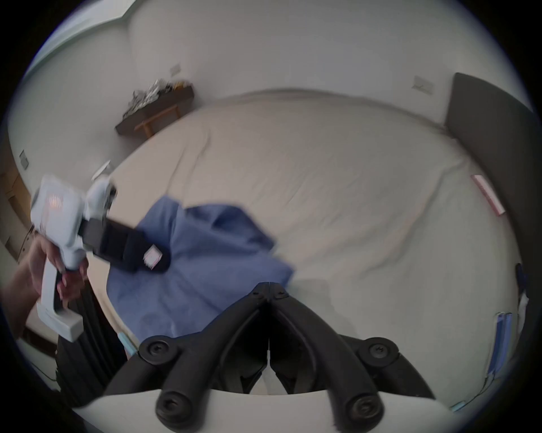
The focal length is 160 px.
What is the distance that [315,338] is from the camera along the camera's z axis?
0.051m

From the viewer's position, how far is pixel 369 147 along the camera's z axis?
1.195 ft

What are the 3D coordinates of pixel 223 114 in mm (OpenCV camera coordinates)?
(-261, -554, 727)

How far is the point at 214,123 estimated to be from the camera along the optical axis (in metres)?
0.646

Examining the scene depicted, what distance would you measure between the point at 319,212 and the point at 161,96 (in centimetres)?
165.0

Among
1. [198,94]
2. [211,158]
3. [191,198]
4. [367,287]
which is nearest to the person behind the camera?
[367,287]

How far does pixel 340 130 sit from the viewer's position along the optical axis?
17.29 inches

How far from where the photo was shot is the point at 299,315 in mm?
68

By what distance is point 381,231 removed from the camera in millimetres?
213

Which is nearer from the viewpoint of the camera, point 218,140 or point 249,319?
point 249,319

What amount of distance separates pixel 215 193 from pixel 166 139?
661 millimetres

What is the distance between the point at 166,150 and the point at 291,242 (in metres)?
0.638

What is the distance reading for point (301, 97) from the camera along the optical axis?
31.18 inches

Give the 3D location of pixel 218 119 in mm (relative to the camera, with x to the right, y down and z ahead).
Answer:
(-262, -488, 678)

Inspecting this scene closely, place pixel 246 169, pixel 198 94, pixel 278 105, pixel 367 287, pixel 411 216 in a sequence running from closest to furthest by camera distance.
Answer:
pixel 367 287 < pixel 411 216 < pixel 246 169 < pixel 278 105 < pixel 198 94

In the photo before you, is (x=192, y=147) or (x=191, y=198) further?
(x=192, y=147)

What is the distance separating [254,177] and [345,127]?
38.8 centimetres

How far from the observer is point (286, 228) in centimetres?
24.1

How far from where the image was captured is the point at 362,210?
0.242 metres

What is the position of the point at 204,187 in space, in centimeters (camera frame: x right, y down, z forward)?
(-14.8, -6.5, 33.0)

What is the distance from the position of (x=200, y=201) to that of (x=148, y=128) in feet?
4.055

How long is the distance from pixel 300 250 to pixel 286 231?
0.038 meters

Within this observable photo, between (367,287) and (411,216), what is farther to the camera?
(411,216)
